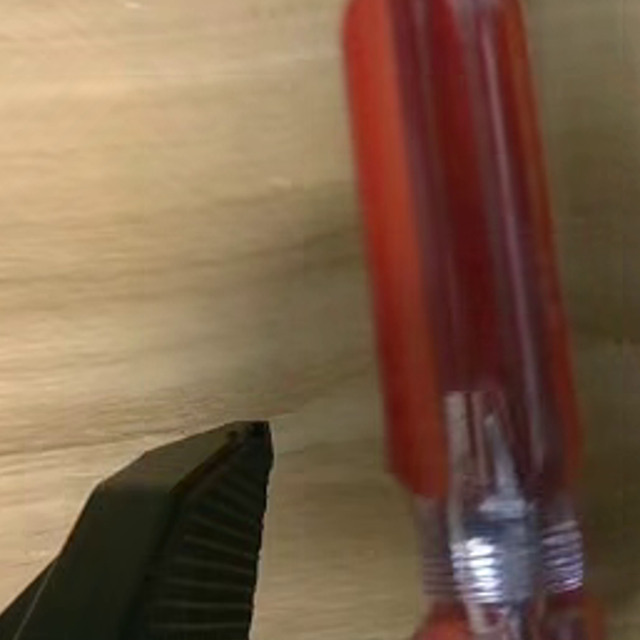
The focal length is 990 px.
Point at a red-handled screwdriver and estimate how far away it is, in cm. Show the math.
Location: (471, 329)
Opposite edges: (389, 465), (577, 443)
Size in pixels = √((577 - 389)² + (465 - 443)²) = 189 px
Physical size ≈ 2.2 cm
Distance = focal length × physical size / size in pixels = 990 × 2.2 / 189 = 11.5 cm
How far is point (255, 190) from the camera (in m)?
0.131
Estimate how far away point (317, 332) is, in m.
0.128
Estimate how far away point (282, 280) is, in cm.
12.9
